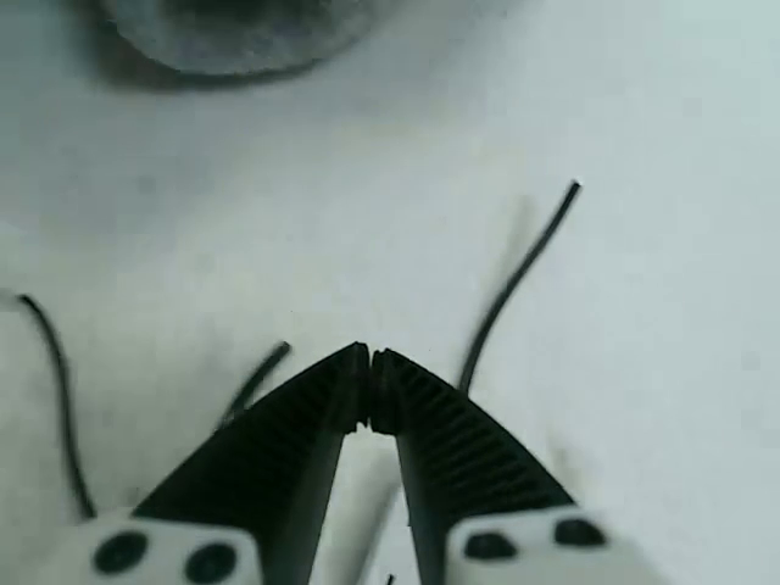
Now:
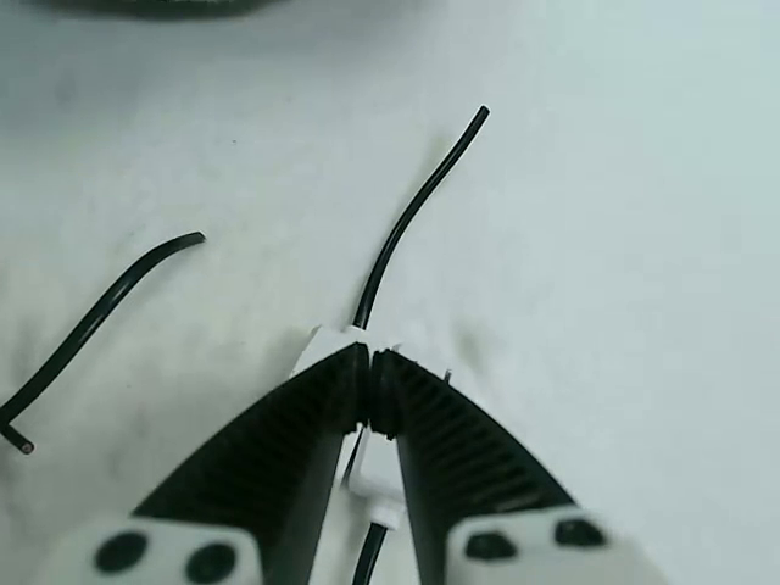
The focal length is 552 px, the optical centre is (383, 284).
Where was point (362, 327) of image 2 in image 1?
hidden
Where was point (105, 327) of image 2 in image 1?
hidden
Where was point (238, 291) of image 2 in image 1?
hidden
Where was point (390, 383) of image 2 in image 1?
on the gripper
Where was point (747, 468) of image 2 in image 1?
out of view
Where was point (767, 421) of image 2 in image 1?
out of view
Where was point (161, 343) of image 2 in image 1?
hidden
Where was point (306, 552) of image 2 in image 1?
on the gripper
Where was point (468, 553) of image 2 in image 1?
on the gripper
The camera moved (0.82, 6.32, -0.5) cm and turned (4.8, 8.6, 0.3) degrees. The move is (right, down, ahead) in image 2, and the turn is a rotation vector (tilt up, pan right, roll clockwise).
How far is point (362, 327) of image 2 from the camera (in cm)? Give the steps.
Same point in image 1: hidden, so can't triangulate
Depth ≈ 20.7 cm
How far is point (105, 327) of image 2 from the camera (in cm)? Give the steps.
Same point in image 1: hidden, so can't triangulate
Depth ≈ 19.9 cm
